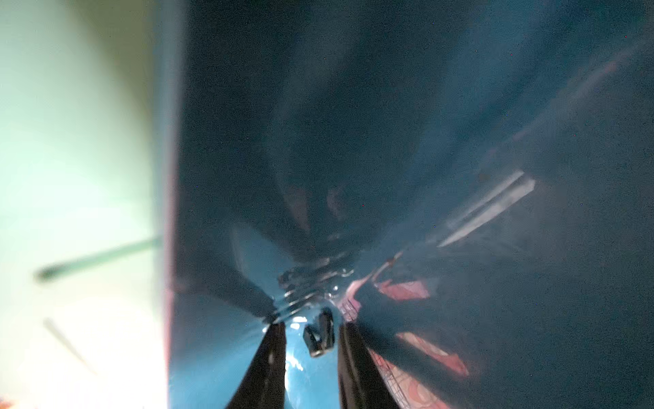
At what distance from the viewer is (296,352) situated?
137 millimetres

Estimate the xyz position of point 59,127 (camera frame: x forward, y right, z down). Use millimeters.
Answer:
(40, -45, -13)

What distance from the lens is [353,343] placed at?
0.078 meters

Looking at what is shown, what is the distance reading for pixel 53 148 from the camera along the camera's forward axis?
0.041 meters

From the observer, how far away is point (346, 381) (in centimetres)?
8.0

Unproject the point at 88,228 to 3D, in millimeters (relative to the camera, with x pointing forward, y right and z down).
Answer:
(49, -48, 5)

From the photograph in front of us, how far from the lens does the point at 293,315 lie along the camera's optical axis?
0.122 meters

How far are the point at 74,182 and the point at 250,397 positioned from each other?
0.060 m

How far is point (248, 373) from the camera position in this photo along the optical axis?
0.066 meters

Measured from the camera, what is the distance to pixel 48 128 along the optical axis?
0.040 metres

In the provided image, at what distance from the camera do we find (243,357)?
131 mm

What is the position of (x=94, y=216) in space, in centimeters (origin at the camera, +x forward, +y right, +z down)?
(4.8, -4.6, 0.2)

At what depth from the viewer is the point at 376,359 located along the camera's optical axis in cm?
11.8
